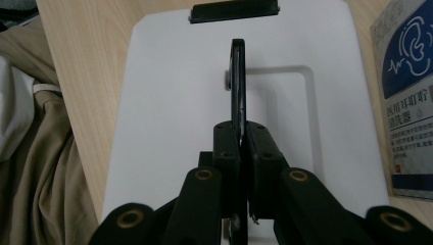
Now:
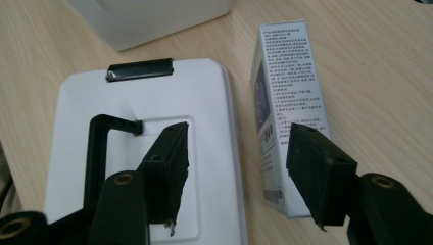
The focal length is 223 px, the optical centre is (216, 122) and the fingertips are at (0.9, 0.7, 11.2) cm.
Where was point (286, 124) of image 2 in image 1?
out of view
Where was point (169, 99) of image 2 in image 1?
[274, 45]
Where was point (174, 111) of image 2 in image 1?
[283, 61]
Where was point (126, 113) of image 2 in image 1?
[215, 63]
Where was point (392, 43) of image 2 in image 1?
out of view
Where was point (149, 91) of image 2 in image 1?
[247, 35]
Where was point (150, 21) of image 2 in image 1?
out of view
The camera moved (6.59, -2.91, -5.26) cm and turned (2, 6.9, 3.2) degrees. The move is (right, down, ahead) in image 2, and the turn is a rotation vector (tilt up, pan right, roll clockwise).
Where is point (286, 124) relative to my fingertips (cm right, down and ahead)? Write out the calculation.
Match in image 1: out of view, so can't triangulate
Depth by eye ≈ 14.4 cm
Right of the camera = (x - centre x) · depth / focal length = (286 - 216) · 14.4 / 223 = 4.5 cm
Down from the camera = (y - centre y) · depth / focal length = (124 - 122) · 14.4 / 223 = 0.1 cm
Offset = (right, down, depth) - fingertips = (4.5, 0.1, 14.4) - (0.9, 0.7, 11.2) = (3.6, -0.6, 3.2) cm
Would closing now pinch that exact spot? no
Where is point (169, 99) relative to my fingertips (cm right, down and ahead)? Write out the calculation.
Match in image 1: (274, 45)
Lens distortion: small
Corrected for the turn = (274, 45) rotated by (-2, -6.9, -3.2) degrees = (242, 53)
Parallax in x = 242 - 169 = 73 px
Pixels from centre = 242 - 216 = 26 px
Depth = (focal length · move right - pixels from centre · move ahead) / parallax = (223 · 6.59 - 26 · (-5.26)) / 73 = (1469.57 - (-136.76)) / 73 = 1606.33 / 73 = 22.0 cm
Right of the camera = (x - centre x) · depth / focal length = (169 - 216) · 22.0 / 223 = -4.6 cm
Down from the camera = (y - centre y) · depth / focal length = (99 - 122) · 22.0 / 223 = -2.3 cm
Offset = (right, down, depth) - fingertips = (-4.6, -2.3, 22.0) - (0.9, 0.7, 11.2) = (-5.5, -3.0, 10.8) cm
Would closing now pinch that exact spot? no
